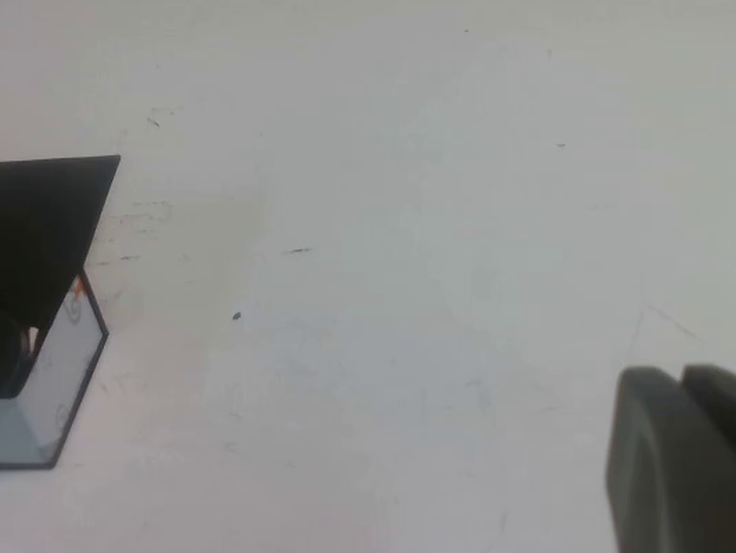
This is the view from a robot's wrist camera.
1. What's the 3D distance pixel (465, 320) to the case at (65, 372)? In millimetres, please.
about 152 mm
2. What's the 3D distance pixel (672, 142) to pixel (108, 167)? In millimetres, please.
about 270 mm
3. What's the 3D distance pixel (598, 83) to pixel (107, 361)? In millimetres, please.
about 305 mm
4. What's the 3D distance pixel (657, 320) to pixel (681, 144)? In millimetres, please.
about 131 mm
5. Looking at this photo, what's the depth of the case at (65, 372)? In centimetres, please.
about 30.6 cm
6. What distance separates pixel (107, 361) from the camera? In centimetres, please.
about 32.8 cm
